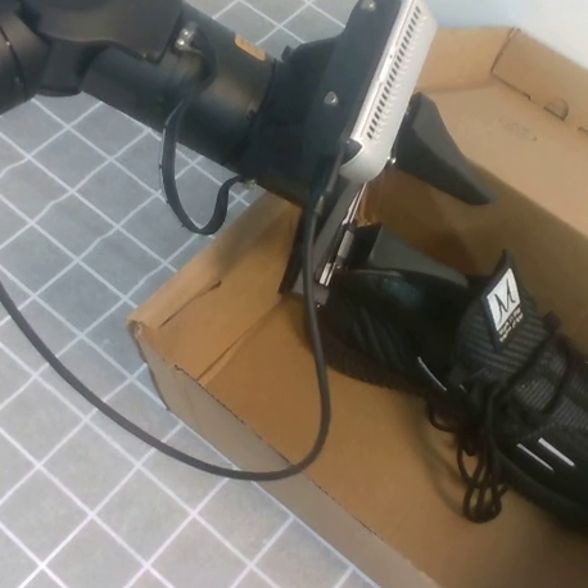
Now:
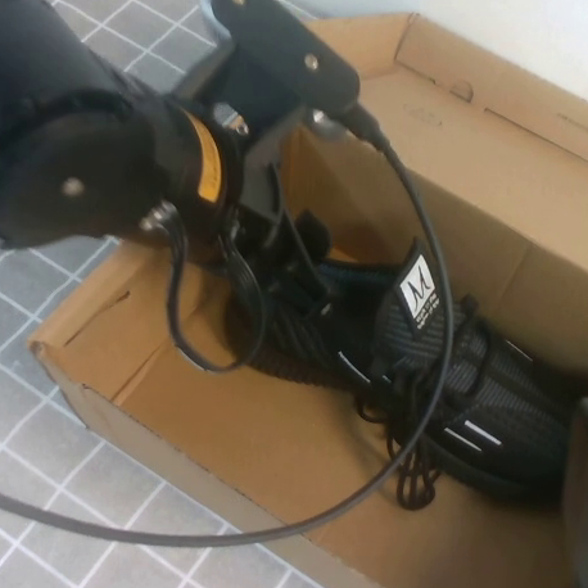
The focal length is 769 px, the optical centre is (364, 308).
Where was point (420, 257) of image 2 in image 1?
[508, 270]
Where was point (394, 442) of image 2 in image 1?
[464, 452]
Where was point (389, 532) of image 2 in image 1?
[452, 541]
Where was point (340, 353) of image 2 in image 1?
[419, 359]
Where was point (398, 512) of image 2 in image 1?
[463, 523]
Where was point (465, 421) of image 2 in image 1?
[539, 439]
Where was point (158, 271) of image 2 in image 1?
[250, 263]
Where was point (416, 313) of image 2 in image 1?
[499, 326]
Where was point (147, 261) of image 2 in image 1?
[240, 253]
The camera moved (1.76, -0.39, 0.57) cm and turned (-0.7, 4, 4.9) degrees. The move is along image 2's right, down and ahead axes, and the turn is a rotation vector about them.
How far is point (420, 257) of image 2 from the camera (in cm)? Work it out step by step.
Match in image 1: (508, 270)
Lens distortion: small
Corrected for the turn = (508, 270) rotated by (0.7, -4, -4.9) degrees = (449, 251)
Parallax in x = 449 − 420 = 29 px
Pixels from centre = 449 − 364 = 85 px
Depth = (focal length × move right − pixels from centre × move ahead) / parallax = (769 × 1.76 − 85 × 0.57) / 29 = (1353.44 − 48.45) / 29 = 1304.99 / 29 = 45.0 cm
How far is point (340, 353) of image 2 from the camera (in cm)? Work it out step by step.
Match in image 1: (419, 359)
Lens distortion: small
Corrected for the turn = (419, 359) rotated by (0.7, -4, -4.9) degrees = (369, 347)
Parallax in x = 369 − 340 = 29 px
Pixels from centre = 369 − 364 = 5 px
Depth = (focal length × move right − pixels from centre × move ahead) / parallax = (769 × 1.76 − 5 × 0.57) / 29 = (1353.44 − 2.85) / 29 = 1350.59 / 29 = 46.6 cm
